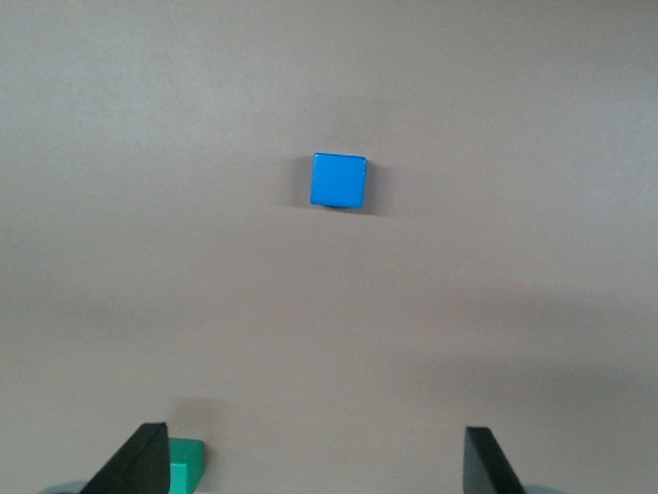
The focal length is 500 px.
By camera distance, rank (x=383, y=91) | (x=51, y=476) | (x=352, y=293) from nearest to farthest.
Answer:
(x=383, y=91)
(x=352, y=293)
(x=51, y=476)

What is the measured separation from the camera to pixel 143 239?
1.825ft

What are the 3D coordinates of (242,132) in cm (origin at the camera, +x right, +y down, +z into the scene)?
(-9.0, -11.9, 53.1)

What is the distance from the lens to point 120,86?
53.4 cm

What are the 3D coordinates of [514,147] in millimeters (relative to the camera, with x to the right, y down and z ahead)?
(191, -103, 509)

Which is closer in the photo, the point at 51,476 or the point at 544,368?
the point at 544,368

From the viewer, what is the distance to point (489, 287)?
533mm

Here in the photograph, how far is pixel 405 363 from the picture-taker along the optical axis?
553mm

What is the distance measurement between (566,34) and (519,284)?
258mm

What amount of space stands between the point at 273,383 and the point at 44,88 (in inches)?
15.66

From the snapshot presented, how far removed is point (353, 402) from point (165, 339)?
224 millimetres

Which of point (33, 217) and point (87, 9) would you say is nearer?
point (87, 9)

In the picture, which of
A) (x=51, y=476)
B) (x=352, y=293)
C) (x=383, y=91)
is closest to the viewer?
(x=383, y=91)

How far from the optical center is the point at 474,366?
547 millimetres

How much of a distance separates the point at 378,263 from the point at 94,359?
342 millimetres

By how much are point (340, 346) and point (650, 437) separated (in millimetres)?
367

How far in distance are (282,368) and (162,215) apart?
21.3 cm

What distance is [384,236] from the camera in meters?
0.534

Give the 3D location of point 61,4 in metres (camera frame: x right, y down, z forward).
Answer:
(-0.272, -0.247, 0.527)

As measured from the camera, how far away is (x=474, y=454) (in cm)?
13.2

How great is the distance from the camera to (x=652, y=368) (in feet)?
1.741

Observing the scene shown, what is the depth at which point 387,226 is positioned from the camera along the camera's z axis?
1.747 ft

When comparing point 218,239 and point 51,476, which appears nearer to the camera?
point 218,239
